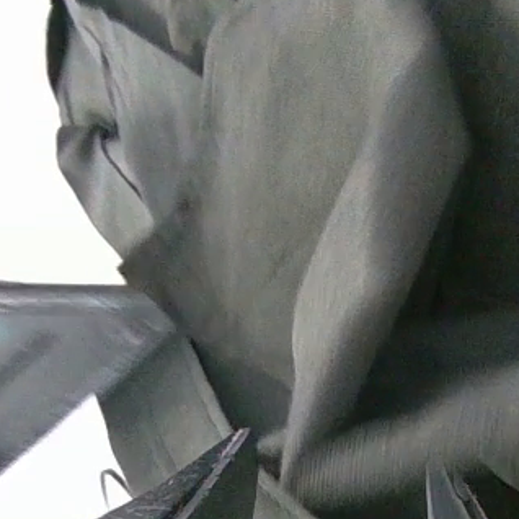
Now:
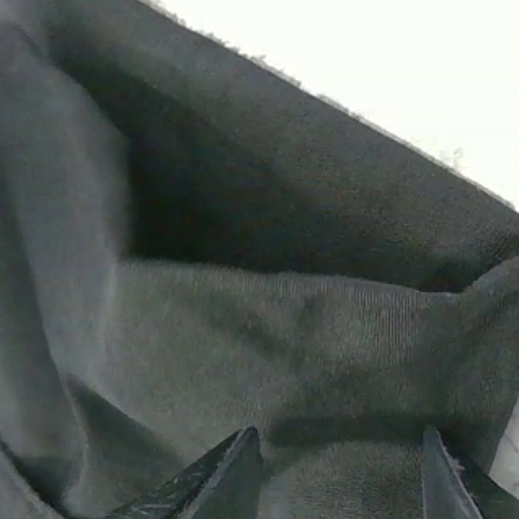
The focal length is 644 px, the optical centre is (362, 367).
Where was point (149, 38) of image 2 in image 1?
out of view
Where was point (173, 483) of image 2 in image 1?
on the gripper
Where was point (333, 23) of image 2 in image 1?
out of view
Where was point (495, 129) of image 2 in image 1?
out of view
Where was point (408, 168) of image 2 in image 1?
out of view
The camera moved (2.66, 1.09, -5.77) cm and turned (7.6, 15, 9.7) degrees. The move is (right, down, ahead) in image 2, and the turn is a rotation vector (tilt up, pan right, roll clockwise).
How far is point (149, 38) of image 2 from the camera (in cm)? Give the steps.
In image 1: out of view, so can't triangulate
Depth by eye: about 16.7 cm
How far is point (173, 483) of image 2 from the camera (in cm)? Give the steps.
In image 1: it moves with the camera, so can't triangulate
Depth by eye: about 10.9 cm
